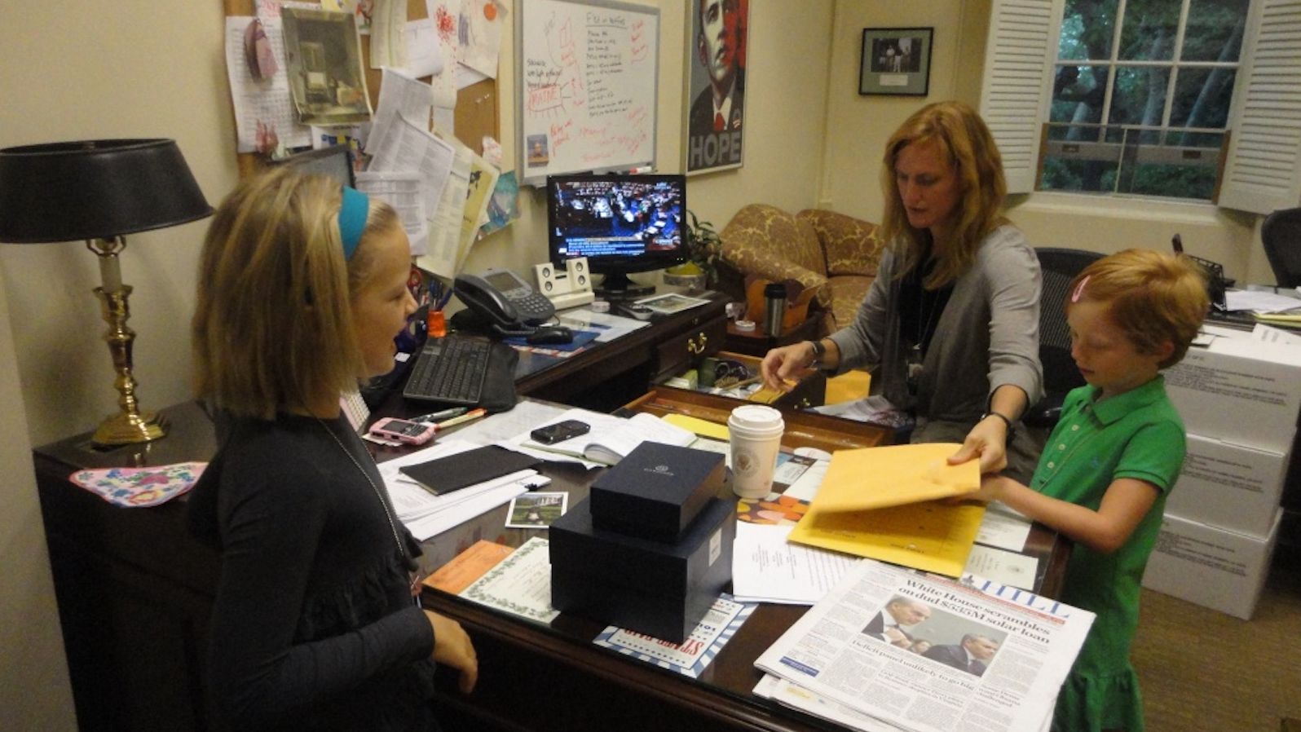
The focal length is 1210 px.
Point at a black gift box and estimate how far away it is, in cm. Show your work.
Location: (641, 571)
Edges: (552, 575), (730, 568)
Apparent span = √((730 − 552)² + (575 − 568)²) = 178 px
Real span ≈ 21.8 cm
Distance from the camera = focal length × real span ÷ apparent span = 1210 × 21.8 ÷ 178 = 148.2 cm
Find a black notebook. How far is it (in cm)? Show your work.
Location: (467, 469)
Edges: (402, 474), (540, 460)
Apparent span = √((540 − 402)² + (474 − 460)²) = 139 px
Real span ≈ 21.9 cm
Distance from the camera = focal length × real span ÷ apparent span = 1210 × 21.9 ÷ 139 = 190.6 cm
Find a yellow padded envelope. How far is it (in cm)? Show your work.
Location: (899, 535)
Edges: (792, 529), (975, 537)
Apparent span = √((975 − 792)² + (537 − 529)²) = 183 px
Real span ≈ 25.5 cm
Distance from the camera = focal length × real span ÷ apparent span = 1210 × 25.5 ÷ 183 = 168.6 cm
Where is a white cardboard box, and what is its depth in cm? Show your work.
Location: (1210, 565)
Edges: (1150, 558), (1267, 572)
Apparent span = √((1267 − 1150)² + (572 − 558)²) = 118 px
Real span ≈ 29.2 cm
Distance from the camera = focal length × real span ÷ apparent span = 1210 × 29.2 ÷ 118 = 299.4 cm
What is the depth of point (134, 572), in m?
1.872
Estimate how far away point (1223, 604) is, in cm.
300.3
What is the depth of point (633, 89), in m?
3.735
